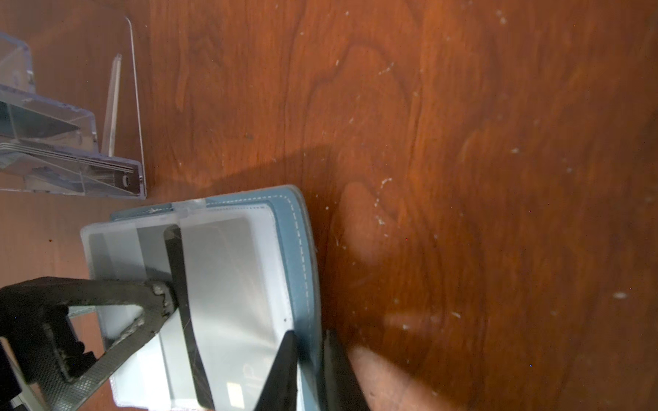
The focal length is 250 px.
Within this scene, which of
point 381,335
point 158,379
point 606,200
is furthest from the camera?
point 158,379

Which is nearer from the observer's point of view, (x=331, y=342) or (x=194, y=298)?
(x=331, y=342)

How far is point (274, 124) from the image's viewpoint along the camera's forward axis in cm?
10.6

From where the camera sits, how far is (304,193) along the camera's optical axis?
0.104 meters

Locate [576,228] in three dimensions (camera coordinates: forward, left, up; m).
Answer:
(0.071, -0.065, -0.006)

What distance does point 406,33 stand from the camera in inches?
3.19

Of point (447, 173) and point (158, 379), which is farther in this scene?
point (158, 379)

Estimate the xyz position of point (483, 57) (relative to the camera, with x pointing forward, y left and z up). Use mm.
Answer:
(74, -44, 40)

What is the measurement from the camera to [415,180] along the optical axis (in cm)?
8.5

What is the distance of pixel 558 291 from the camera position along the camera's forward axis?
0.243ft

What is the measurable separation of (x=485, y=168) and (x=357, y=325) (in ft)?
0.228

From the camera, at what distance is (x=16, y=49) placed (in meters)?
0.099

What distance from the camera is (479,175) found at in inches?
3.07

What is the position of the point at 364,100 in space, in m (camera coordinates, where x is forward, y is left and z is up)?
(0.089, -0.012, 0.035)

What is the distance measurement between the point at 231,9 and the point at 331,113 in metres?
0.068

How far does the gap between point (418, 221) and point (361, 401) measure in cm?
5.2

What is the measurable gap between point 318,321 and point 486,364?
0.180 ft

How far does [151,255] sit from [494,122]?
0.486ft

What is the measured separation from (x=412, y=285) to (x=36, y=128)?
18.1 cm

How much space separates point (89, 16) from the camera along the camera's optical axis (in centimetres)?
15.6

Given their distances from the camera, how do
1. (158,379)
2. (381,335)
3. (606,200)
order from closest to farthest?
(606,200), (381,335), (158,379)

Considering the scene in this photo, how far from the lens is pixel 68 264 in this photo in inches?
8.78

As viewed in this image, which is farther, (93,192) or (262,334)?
(93,192)
